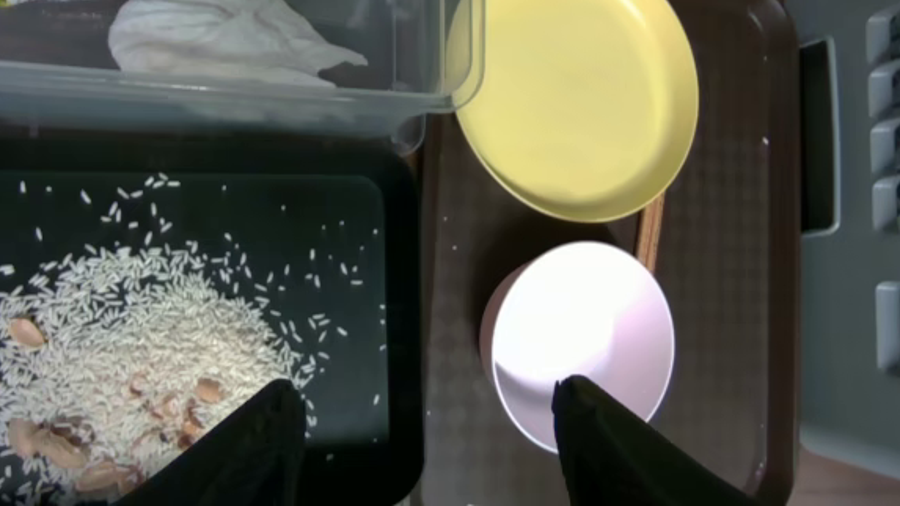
* **fingertip plane to the round yellow plate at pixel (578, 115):** 10.8 in
* **the white bowl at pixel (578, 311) left-right relation to gripper:** right
* **hand lateral shift for the round yellow plate:** right 4.2 in
* **gripper advance to level with the white bowl:** 8.1 in
